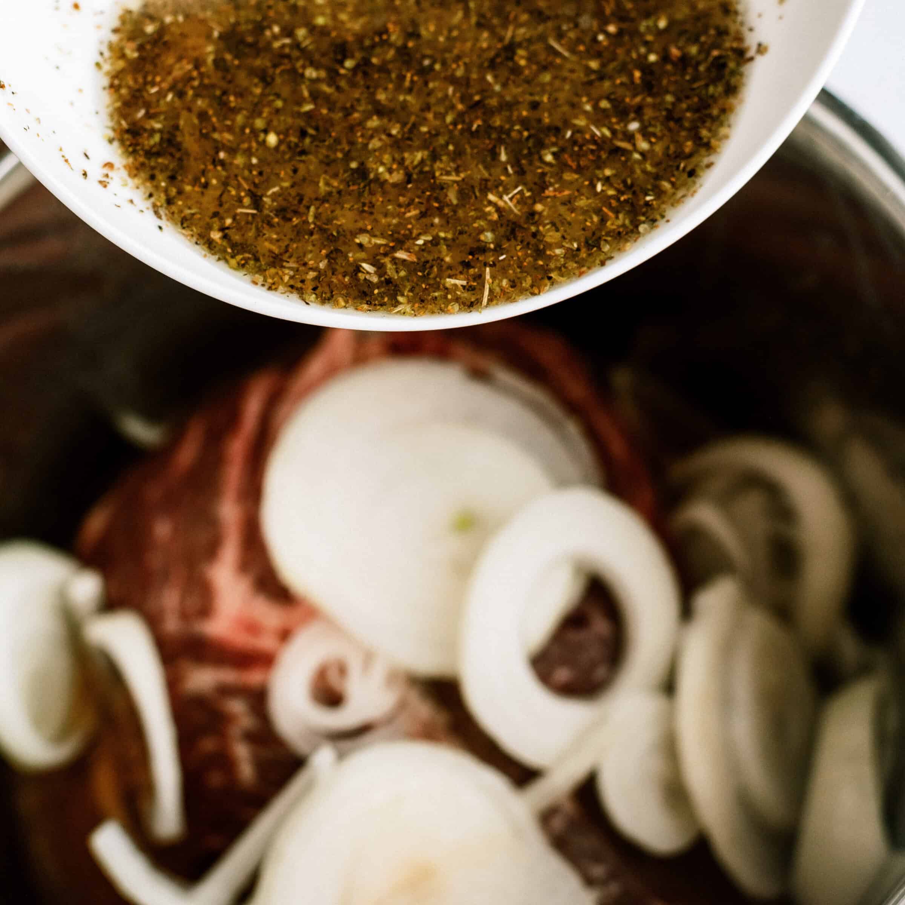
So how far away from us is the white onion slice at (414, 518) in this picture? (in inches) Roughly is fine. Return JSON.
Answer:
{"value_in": 11}
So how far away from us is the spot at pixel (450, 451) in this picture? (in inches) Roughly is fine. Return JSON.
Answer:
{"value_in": 11}
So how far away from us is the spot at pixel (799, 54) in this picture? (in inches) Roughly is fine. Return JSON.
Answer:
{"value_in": 7}
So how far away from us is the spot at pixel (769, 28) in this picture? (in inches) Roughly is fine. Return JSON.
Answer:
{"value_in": 7}
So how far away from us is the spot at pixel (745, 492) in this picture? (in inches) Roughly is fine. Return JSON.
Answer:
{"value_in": 11}
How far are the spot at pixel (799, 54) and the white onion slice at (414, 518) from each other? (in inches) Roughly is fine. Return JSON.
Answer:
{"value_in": 5}
